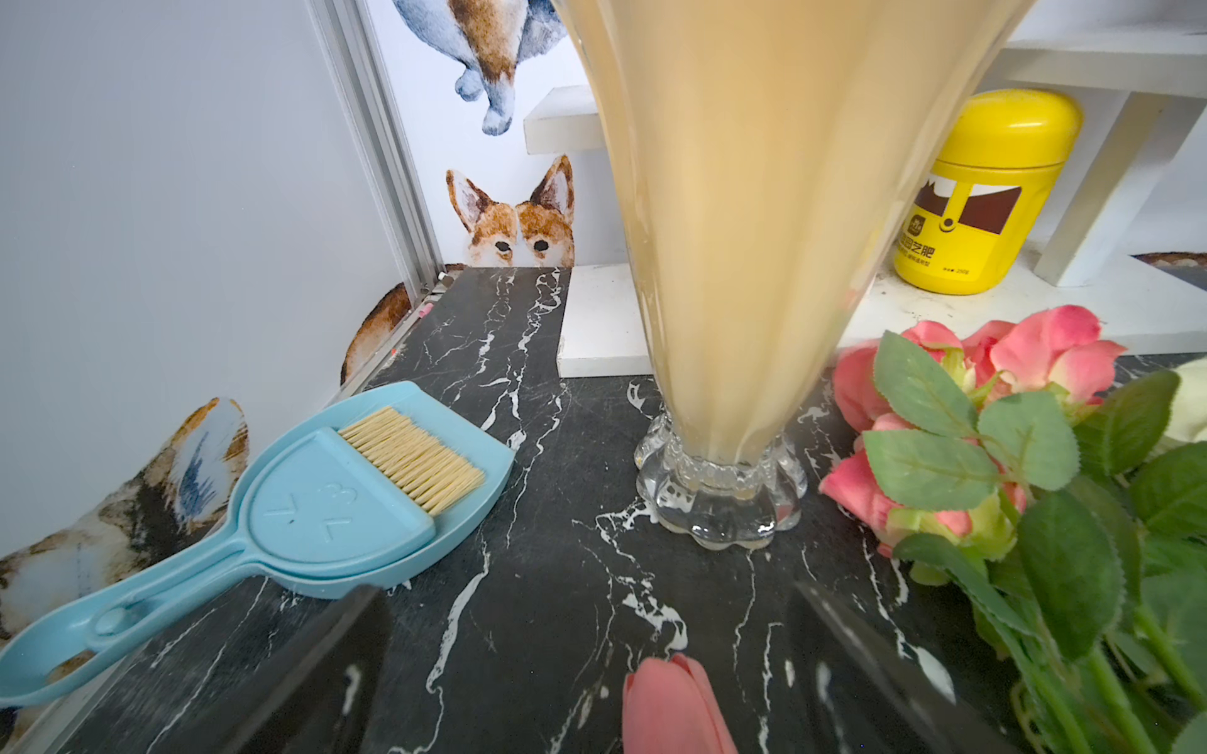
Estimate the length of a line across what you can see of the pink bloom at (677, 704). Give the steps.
True size ≈ 3.1 cm
Opposite edges: (622, 704), (716, 704)
Apparent size = 716 − 622 = 94 px
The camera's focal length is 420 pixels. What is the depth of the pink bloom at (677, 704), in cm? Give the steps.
Depth = focal length × true size ÷ apparent size = 420 × 3.1 ÷ 94 = 13.9 cm
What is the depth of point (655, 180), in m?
0.118
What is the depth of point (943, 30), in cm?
8.2
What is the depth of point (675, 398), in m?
0.180
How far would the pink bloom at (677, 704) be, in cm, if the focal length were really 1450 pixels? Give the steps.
Depth = focal length × true size ÷ apparent size = 1450 × 3.1 ÷ 94 = 47.8 cm
